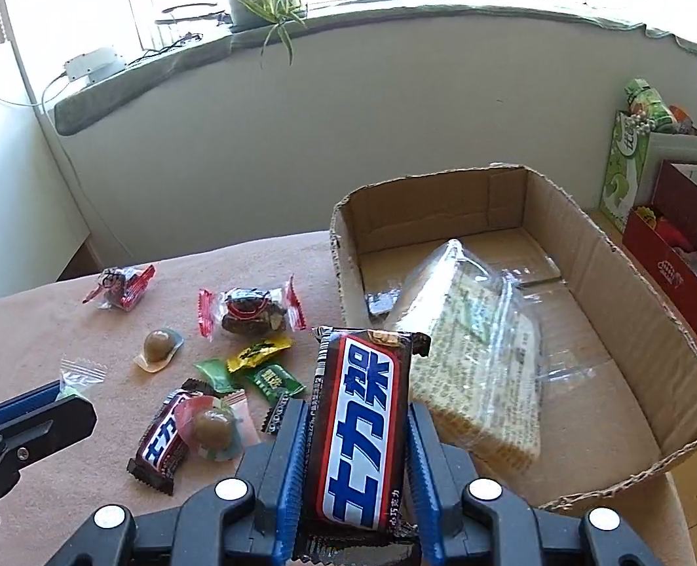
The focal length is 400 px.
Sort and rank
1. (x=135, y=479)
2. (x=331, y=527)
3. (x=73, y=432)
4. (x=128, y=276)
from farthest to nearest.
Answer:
(x=128, y=276) > (x=135, y=479) > (x=73, y=432) > (x=331, y=527)

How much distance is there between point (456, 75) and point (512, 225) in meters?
0.430

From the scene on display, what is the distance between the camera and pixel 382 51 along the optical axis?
1.985 ft

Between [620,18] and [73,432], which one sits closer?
[73,432]

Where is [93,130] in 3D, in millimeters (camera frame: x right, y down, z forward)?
(-515, -318, 659)

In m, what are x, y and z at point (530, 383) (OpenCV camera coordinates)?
(0.090, 0.049, 0.181)

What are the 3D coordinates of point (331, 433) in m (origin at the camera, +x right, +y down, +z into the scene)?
(-0.005, 0.039, 0.100)

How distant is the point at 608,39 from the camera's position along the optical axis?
0.545m

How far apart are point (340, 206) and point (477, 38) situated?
51.4 centimetres

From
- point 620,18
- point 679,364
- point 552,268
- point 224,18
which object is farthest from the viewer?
point 224,18

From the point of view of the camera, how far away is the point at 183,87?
24.65 inches

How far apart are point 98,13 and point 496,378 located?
141.9 cm

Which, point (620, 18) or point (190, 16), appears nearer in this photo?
point (620, 18)

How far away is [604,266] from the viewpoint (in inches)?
9.02

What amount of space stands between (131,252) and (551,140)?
94.9cm

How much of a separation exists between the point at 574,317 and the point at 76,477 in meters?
0.379

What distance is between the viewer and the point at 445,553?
63 mm

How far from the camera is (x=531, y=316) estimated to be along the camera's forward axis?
0.216 meters

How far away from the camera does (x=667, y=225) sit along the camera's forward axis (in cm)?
59.0

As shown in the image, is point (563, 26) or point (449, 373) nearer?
point (449, 373)

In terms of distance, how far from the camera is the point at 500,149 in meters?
0.722

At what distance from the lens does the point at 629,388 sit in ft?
0.655

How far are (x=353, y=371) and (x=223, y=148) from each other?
2.304 feet
